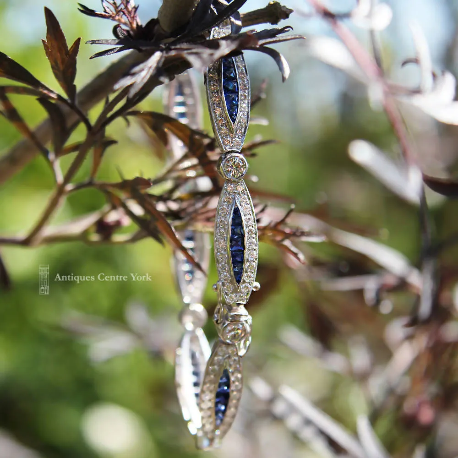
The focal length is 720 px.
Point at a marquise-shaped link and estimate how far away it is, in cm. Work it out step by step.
Position in the image: (230, 243)
Endpoints: (234, 182), (237, 302)
Apparent span = sqrt((237 - 234)^2 + (302 - 182)^2) = 120 px
Actual span: about 1.8 cm
Distance from the camera = focal length * actual span / apparent span = 720 * 1.8 / 120 = 10.8 cm
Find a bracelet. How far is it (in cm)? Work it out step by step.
Position in the image: (229, 248)
Endpoints: (216, 446), (229, 23)
Apparent span = sqrt((229 - 216)^2 + (446 - 23)^2) = 423 px
Actual span: about 6.4 cm
Distance from the camera = focal length * actual span / apparent span = 720 * 6.4 / 423 = 10.9 cm
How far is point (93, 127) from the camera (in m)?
0.112
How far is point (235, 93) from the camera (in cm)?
10.7
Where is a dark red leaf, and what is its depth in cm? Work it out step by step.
Position in the image: (61, 55)
Endpoints: (48, 8), (73, 100)
Apparent span = sqrt((73 - 48)^2 + (100 - 8)^2) = 95 px
Actual span: about 1.4 cm
Distance from the camera = focal length * actual span / apparent span = 720 * 1.4 / 95 = 10.6 cm
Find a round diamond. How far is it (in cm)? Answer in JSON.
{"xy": [234, 166], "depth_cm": 10.7}
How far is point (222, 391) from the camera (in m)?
0.120
